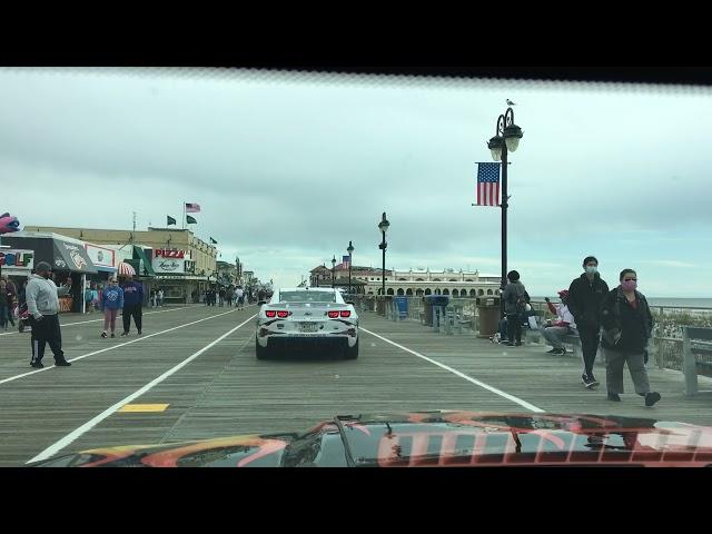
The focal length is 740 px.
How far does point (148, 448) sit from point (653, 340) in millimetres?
12392

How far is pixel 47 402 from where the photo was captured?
955 centimetres

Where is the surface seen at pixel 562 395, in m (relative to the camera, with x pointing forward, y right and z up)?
(10.35, 2.90, -1.80)

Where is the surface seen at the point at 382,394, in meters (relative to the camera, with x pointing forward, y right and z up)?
(10.26, 0.36, -1.77)

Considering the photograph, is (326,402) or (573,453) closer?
(573,453)

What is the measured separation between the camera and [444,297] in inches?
1042

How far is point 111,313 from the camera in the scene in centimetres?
2138

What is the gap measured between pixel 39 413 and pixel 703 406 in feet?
26.7

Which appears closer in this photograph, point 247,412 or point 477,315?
point 247,412

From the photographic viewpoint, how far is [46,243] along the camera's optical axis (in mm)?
40031

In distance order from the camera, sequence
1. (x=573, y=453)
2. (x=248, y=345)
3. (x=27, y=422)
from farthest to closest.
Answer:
(x=248, y=345)
(x=27, y=422)
(x=573, y=453)

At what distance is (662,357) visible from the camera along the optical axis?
13.8 metres

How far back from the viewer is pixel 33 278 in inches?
524

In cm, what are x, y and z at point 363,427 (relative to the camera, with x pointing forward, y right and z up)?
(391, 4, -85)

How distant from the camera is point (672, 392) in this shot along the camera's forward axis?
10773 millimetres

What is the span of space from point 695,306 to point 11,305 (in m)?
23.6

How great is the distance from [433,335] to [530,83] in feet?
57.6

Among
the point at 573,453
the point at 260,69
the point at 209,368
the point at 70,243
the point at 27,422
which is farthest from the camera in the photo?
the point at 70,243

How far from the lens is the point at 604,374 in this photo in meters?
13.1

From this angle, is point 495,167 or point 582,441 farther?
point 495,167

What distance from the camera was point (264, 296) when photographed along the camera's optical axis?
173 feet

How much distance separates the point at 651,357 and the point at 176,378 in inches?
358

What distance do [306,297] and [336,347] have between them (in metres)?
1.32
